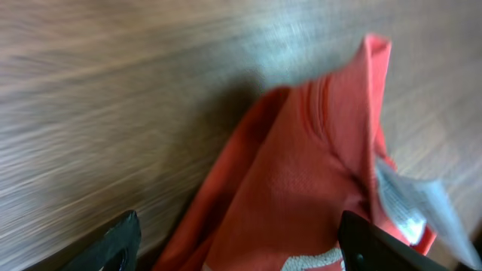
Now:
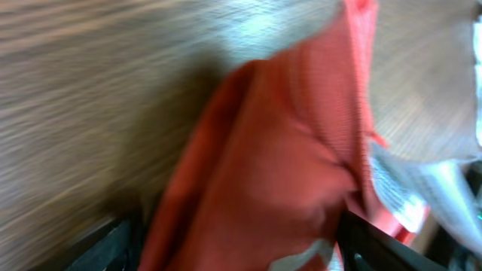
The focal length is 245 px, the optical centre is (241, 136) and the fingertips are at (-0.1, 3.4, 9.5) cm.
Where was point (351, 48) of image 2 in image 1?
[365, 84]
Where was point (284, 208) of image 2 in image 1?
[302, 209]
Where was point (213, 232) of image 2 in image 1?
[238, 223]
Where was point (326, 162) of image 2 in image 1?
[339, 175]
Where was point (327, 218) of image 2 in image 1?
[336, 221]
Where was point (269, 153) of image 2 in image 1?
[292, 162]
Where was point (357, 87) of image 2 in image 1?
[368, 116]
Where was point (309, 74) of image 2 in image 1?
[328, 102]
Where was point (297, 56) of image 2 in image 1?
[318, 86]
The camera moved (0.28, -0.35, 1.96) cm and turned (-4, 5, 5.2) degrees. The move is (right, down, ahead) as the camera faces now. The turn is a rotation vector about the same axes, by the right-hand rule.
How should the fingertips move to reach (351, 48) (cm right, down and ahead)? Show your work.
Same point in image 1: (365, 84)
Lens distortion: small
With the camera's turn undone = (365, 84) rotated by (4, -5, -5.2) degrees = (335, 58)
Parallax in x = 335 - 351 = -16 px
Pixels from centre = 335 - 241 = 94 px
Depth = (focal length * move right - pixels from centre * move ahead) / parallax = (245 * 0.28 - 94 * 1.96) / (-16) = (68.6 - 184.24) / (-16) = -115.64 / (-16) = 7.2 cm
Right of the camera = (x - centre x) * depth / focal length = (351 - 241) * 7.2 / 245 = 3.2 cm
Down from the camera = (y - centre y) * depth / focal length = (48 - 136) * 7.2 / 245 = -2.6 cm
Offset = (right, down, depth) - fingertips = (3.2, -2.6, 7.2) - (-0.1, 3.4, 9.5) = (3.3, -6.0, -2.3) cm
If I closed now, would that point be between the fingertips? no
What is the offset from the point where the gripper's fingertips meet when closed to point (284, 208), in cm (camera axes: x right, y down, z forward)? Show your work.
Same point in image 1: (302, 209)
Lens distortion: small
With the camera's turn undone = (302, 209) rotated by (4, -5, -5.2) degrees = (284, 185)
Parallax in y = 185 - 208 = -23 px
Pixels from centre = 185 - 136 = 49 px
Depth = (focal length * move down - pixels from centre * move ahead) / parallax = (245 * (-0.35) - 49 * 1.96) / (-23) = (-85.75 - 96.04) / (-23) = -181.79 / (-23) = 7.9 cm
Right of the camera = (x - centre x) * depth / focal length = (284 - 241) * 7.9 / 245 = 1.4 cm
Down from the camera = (y - centre y) * depth / focal length = (208 - 136) * 7.9 / 245 = 2.3 cm
Offset = (right, down, depth) - fingertips = (1.4, 2.3, 7.9) - (-0.1, 3.4, 9.5) = (1.5, -1.1, -1.6) cm
If I closed now, would that point be between the fingertips? maybe
